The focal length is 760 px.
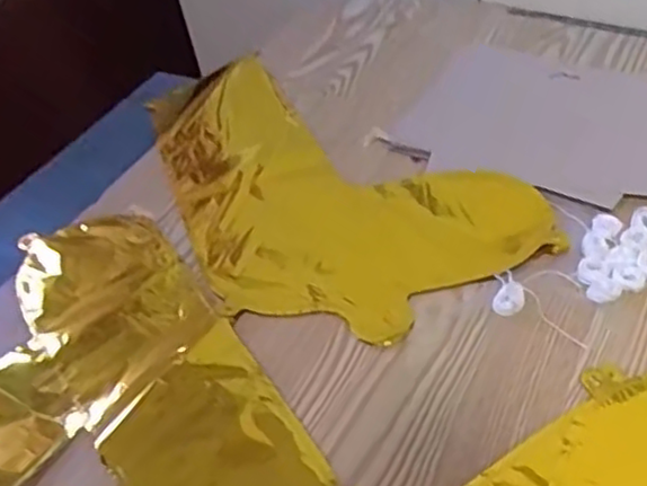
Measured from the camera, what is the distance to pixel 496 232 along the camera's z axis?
1.807 feet

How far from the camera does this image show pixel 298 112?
27.65 inches

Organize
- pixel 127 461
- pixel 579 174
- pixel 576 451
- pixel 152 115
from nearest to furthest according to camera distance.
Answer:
1. pixel 576 451
2. pixel 127 461
3. pixel 579 174
4. pixel 152 115

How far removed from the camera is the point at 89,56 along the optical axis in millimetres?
1108

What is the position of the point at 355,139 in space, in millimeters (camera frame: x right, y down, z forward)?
(29, -90, 664)

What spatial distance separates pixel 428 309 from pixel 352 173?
164 mm

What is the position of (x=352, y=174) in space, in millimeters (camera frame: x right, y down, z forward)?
(24, -56, 623)

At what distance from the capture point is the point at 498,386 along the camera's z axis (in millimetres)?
452

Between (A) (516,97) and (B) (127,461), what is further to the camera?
(A) (516,97)

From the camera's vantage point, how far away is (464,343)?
0.481 metres

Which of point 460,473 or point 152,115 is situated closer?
point 460,473

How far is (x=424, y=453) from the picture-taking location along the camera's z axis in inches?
16.81

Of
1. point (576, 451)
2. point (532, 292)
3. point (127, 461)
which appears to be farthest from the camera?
point (532, 292)

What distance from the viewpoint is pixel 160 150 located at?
0.683m

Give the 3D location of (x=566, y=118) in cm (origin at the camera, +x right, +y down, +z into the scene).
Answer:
(20.5, -10.5, 62.6)

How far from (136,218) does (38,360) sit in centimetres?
14.4

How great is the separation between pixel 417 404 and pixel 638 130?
0.316 meters

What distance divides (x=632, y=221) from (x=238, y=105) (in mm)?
376

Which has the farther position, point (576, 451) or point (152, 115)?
point (152, 115)

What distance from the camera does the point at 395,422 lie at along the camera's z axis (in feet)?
1.463

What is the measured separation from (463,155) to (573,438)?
27.6 centimetres

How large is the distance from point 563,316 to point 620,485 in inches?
5.00

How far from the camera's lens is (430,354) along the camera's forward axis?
18.82 inches
